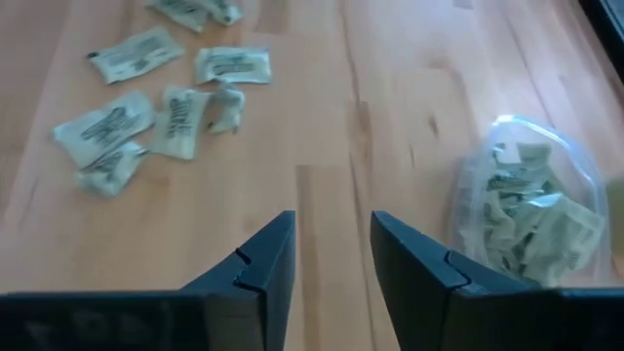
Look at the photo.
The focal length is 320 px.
left/right shift for the packet near (124, 61): Left by 15 cm.
the packet near (124, 61) vertical alignment error from the gripper's centerline, hand camera: Up by 5 cm.
approach-axis distance from the gripper tips to the packet near (124, 61): 16 cm.
